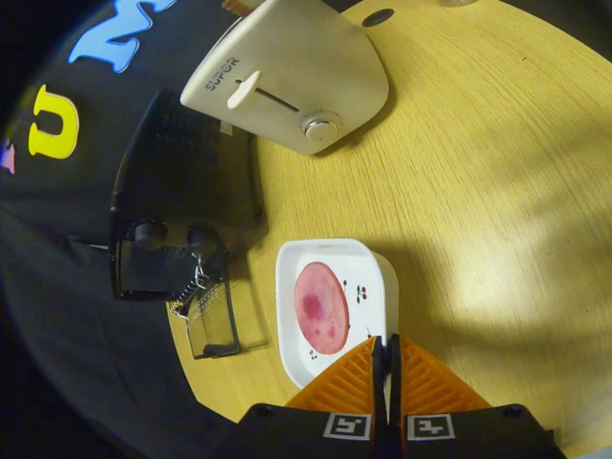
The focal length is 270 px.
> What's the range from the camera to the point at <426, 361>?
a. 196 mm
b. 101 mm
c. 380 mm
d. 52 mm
b
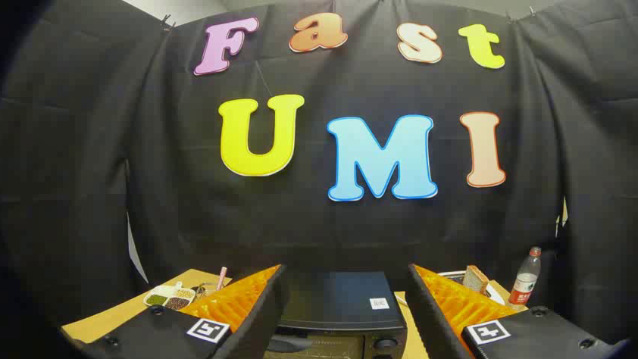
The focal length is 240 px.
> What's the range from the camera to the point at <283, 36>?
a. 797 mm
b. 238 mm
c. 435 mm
a
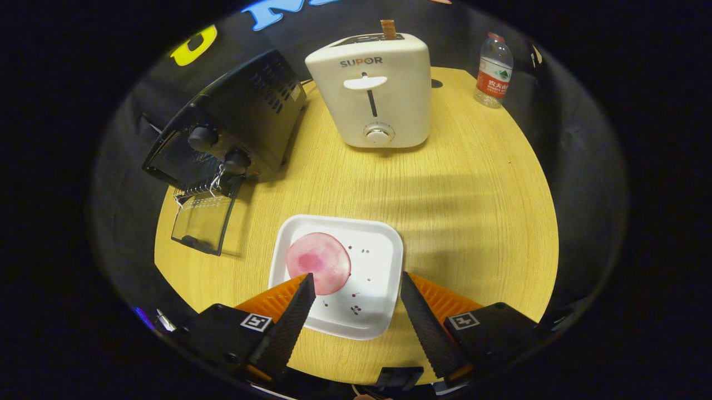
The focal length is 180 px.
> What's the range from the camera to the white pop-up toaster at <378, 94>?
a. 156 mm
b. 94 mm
a
